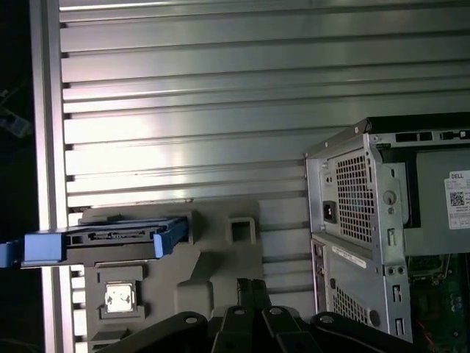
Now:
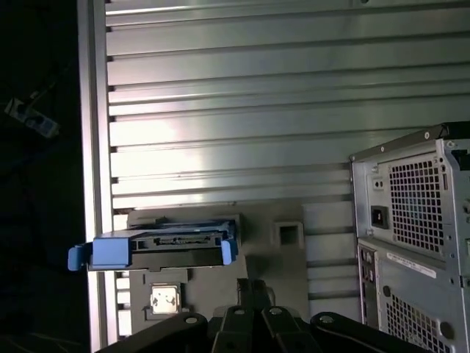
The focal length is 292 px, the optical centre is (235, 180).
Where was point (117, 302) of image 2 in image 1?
[73, 302]
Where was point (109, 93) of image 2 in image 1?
[64, 90]
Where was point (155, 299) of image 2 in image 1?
[109, 298]
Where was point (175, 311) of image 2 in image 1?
[130, 309]
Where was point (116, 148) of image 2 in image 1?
[72, 145]
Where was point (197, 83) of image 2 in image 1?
[153, 81]
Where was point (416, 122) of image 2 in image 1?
hidden
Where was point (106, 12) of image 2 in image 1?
[60, 8]
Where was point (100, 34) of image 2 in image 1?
[54, 30]
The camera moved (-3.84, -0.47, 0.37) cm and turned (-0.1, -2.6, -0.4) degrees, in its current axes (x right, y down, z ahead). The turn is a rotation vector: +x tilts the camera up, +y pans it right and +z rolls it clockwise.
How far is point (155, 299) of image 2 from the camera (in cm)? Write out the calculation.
Same point in image 1: (109, 298)
Lens distortion: small
With the camera's turn undone = (109, 298) rotated by (0.1, 2.6, 0.4) degrees = (124, 294)
Disparity in x = 124 - 155 = -31 px
Pixels from centre = 124 - 235 = -111 px
Depth = (focal length * move right - pixels from centre * move ahead) / disparity = (292 * (-3.84) - (-111) * 0.37) / (-31) = (-1121.28 - (-41.07)) / (-31) = -1080.21 / (-31) = 34.8 cm
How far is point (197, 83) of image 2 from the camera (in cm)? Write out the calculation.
Same point in image 1: (153, 81)
Lens distortion: small
With the camera's turn undone = (153, 81) rotated by (0.1, 2.6, 0.4) degrees = (168, 81)
Disparity in x = 168 - 197 = -29 px
Pixels from centre = 168 - 235 = -67 px
Depth = (focal length * move right - pixels from centre * move ahead) / disparity = (292 * (-3.84) - (-67) * 0.37) / (-29) = (-1121.28 - (-24.79)) / (-29) = -1096.49 / (-29) = 37.8 cm
